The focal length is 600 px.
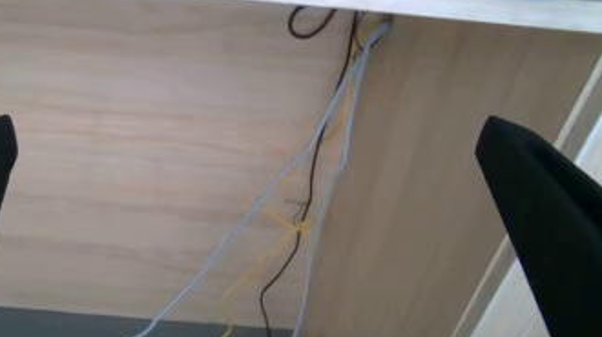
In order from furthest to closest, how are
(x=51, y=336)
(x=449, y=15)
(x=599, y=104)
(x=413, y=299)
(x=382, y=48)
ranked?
(x=51, y=336), (x=382, y=48), (x=413, y=299), (x=599, y=104), (x=449, y=15)

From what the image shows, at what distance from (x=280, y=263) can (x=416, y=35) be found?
0.533 metres

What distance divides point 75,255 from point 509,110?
82.4 cm

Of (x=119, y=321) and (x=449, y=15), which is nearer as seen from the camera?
(x=449, y=15)

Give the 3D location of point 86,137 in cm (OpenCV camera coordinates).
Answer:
(-33.2, -4.7, 88.5)

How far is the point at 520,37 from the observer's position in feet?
1.596

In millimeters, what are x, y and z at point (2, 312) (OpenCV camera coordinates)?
(-577, 281, 1086)

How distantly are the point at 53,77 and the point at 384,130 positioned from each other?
464 mm

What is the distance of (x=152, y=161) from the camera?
3.026 feet

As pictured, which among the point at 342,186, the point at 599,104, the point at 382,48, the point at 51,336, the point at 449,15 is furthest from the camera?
the point at 51,336

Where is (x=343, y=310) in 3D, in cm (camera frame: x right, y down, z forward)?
(5.4, 19.7, 85.3)

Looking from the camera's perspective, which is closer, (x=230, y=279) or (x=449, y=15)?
(x=449, y=15)

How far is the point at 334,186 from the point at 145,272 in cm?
41.7

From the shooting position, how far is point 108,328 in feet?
3.606

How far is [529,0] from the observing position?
13.98 inches

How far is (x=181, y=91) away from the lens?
0.847 m

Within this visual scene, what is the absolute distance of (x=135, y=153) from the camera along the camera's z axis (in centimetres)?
91.2

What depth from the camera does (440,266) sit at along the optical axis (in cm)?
59.1

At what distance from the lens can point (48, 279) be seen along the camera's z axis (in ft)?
3.581

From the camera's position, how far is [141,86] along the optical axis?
835mm

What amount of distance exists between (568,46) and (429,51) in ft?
0.684

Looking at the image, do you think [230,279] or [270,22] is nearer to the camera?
[270,22]

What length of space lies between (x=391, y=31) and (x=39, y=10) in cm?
45.4
